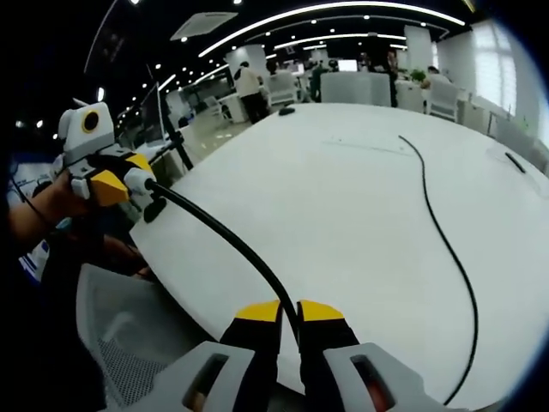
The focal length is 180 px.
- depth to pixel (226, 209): 15.9 inches.
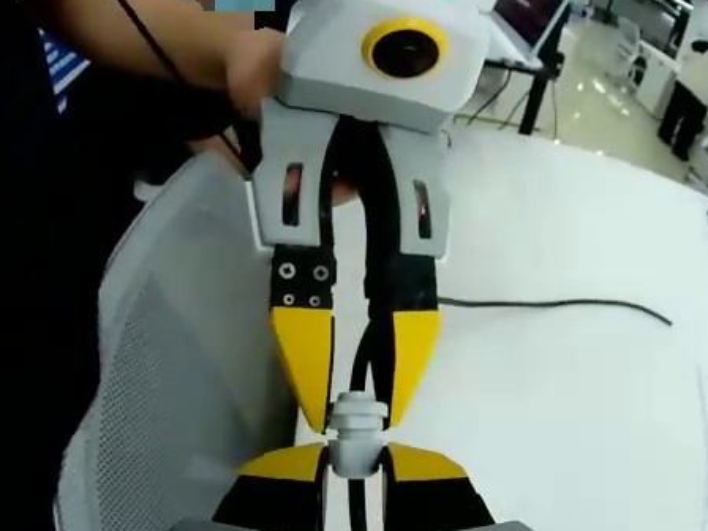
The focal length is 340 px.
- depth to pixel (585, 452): 9.9 inches.
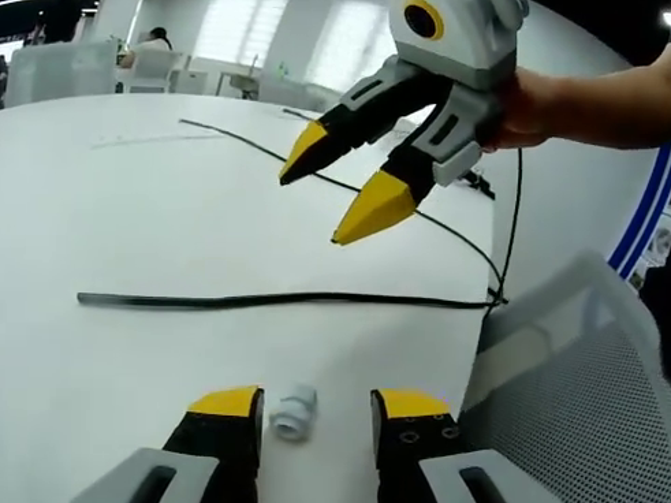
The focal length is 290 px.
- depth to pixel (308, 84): 107.3 inches.
